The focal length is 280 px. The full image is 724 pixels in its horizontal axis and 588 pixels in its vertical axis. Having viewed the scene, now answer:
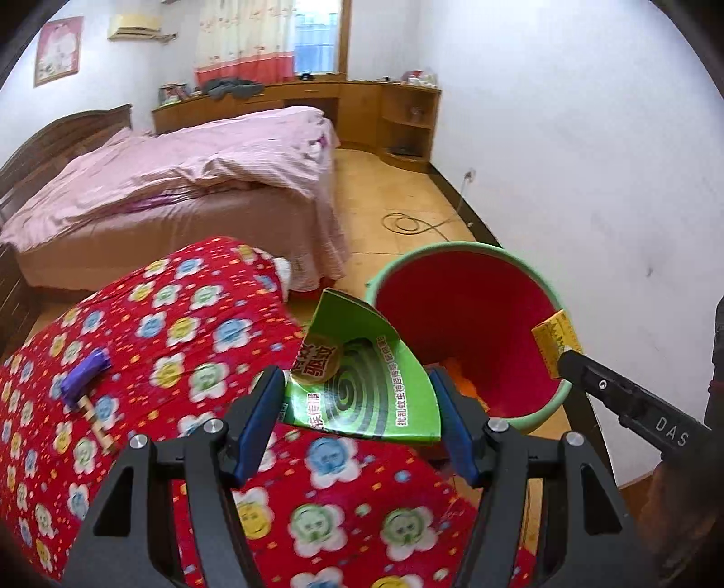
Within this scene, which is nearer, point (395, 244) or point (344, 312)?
point (344, 312)

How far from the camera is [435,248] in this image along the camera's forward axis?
336mm

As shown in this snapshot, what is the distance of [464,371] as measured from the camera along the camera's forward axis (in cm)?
45.7

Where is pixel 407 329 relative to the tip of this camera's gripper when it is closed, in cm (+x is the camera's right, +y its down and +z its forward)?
(7.2, 1.1, 27.5)

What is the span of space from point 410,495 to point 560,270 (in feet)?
3.390

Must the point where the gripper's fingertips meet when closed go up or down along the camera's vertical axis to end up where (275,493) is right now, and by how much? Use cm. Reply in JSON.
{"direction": "down", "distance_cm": 9.6}

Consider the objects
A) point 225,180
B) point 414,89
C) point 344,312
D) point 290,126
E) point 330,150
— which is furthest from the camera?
point 414,89

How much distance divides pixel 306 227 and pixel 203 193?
0.356 metres

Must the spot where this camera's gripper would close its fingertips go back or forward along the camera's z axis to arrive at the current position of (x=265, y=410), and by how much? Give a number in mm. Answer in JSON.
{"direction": "back", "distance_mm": 41}

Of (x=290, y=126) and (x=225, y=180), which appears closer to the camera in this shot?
(x=225, y=180)

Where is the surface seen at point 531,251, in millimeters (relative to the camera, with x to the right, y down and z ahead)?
(739, -204, 1021)

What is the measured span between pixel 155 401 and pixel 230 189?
0.727 m

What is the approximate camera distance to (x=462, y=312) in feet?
1.305

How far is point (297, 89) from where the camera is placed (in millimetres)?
2283

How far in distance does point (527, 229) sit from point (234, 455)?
1.296 meters

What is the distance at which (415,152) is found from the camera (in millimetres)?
2388

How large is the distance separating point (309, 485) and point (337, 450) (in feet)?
0.109

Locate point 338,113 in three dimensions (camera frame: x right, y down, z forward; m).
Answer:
(-0.221, -1.977, 2.480)

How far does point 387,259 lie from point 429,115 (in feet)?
5.472

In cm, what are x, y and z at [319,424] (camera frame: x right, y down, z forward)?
(-1.5, 4.9, 10.0)

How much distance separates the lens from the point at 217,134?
124.7cm

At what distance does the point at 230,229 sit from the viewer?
2.502 ft

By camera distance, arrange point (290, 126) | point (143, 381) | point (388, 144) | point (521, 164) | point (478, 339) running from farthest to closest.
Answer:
point (388, 144) > point (290, 126) > point (521, 164) > point (478, 339) > point (143, 381)

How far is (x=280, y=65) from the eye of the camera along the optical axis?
87.64 inches

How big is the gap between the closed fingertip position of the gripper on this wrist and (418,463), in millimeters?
101

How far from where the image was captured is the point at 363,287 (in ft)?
3.763
